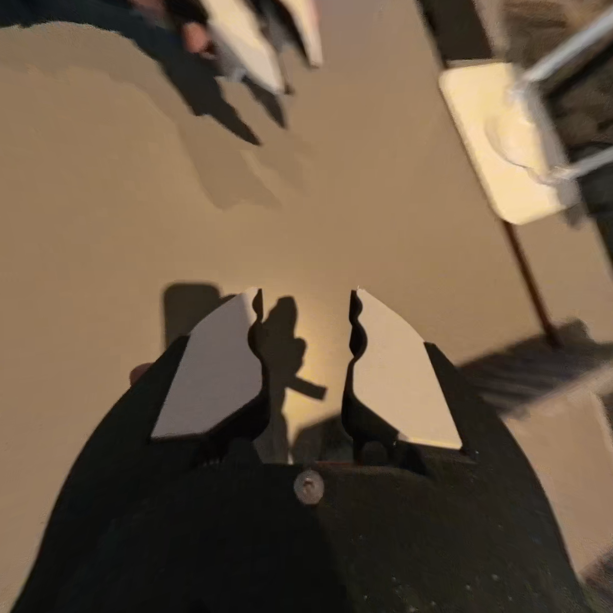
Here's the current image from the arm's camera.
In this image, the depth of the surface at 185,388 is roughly 7.3cm.
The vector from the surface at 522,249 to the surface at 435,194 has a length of 14.7cm.
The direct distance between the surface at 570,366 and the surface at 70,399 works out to 46.7cm.
